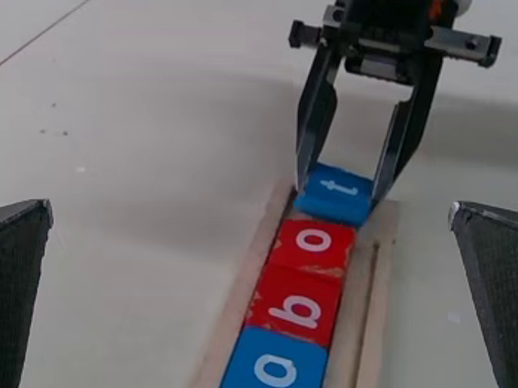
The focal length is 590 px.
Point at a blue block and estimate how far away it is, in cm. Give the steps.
Location: (276, 370)
Opposite edges: (232, 358), (321, 387)
Size in the image = √((321 - 232)² + (387 - 358)²) = 94 px
Actual size ≈ 3.1 cm
Depth = focal length · actual size / size in the image = 590 · 3.1 / 94 = 19.5 cm
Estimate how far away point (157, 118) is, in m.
0.333
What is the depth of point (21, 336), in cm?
8.8
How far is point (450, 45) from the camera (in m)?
0.252
